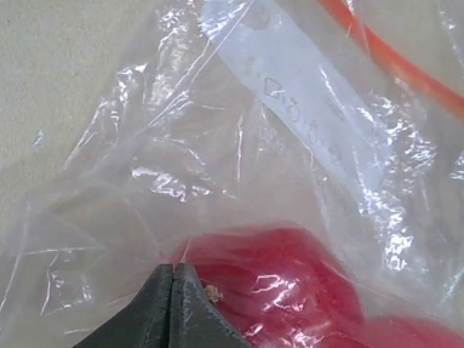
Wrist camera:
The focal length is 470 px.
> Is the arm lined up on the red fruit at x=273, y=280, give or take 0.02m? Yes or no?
No.
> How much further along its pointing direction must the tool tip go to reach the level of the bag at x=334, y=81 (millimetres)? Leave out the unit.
139
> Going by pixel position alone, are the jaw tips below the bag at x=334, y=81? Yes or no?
Yes.
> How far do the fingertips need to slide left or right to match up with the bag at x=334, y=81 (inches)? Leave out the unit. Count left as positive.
-3
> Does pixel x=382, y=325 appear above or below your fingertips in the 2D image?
Below.
